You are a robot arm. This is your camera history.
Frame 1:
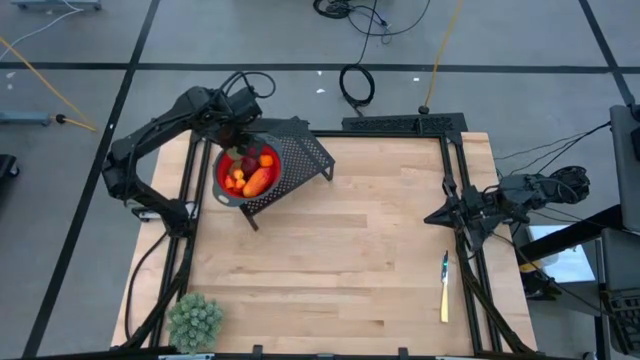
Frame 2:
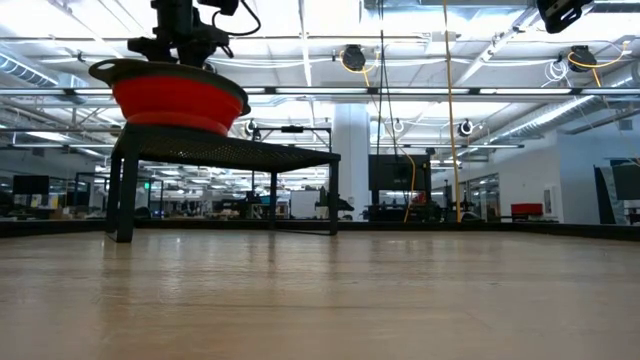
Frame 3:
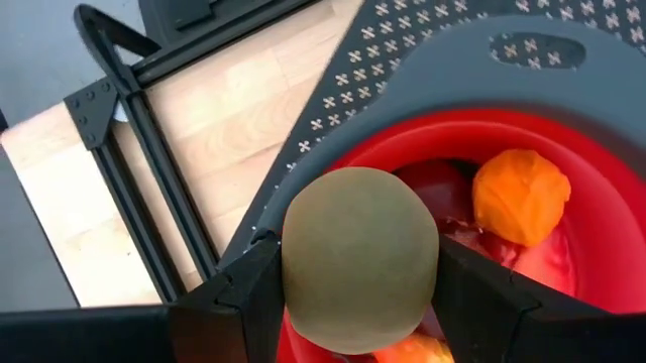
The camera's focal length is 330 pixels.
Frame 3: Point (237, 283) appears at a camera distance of 6.9 cm.
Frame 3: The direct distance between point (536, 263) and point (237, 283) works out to 13.9 cm.
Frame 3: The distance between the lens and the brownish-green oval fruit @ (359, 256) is 7.6 cm.
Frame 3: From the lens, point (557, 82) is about 11.7 cm away.
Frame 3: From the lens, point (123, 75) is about 32.9 cm away.
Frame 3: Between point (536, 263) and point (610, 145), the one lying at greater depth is point (536, 263).
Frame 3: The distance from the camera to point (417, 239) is 8.1 cm.
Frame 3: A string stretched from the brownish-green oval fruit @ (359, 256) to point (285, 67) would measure 30.3 cm.
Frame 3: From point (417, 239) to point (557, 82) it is 8.7 cm.
